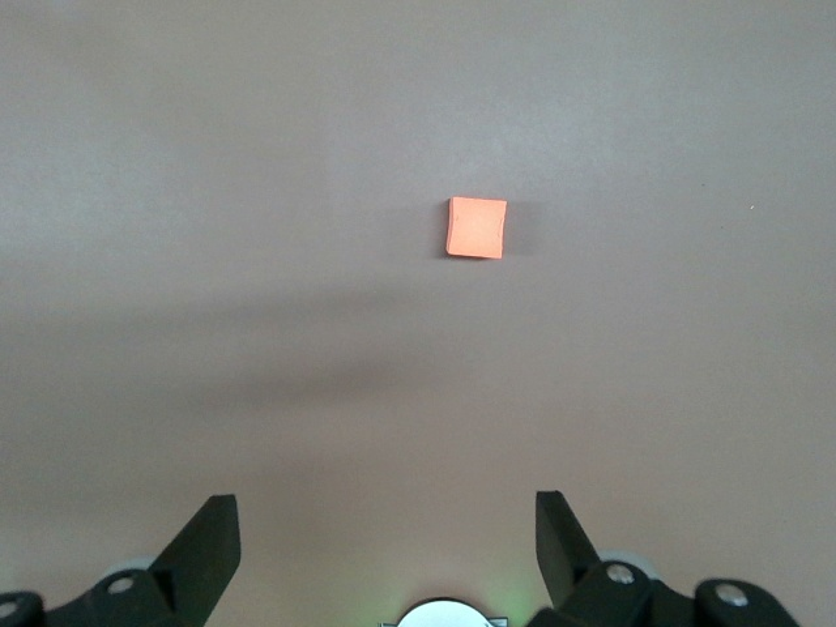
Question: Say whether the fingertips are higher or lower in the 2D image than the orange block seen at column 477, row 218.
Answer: The fingertips are lower in the 2D image.

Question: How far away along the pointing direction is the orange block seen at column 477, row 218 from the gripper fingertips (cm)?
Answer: It's 42.0 cm.

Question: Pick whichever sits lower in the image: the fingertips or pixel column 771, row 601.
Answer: Pixel column 771, row 601 is lower in the image.

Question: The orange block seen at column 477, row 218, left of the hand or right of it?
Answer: Right, judging by the image.

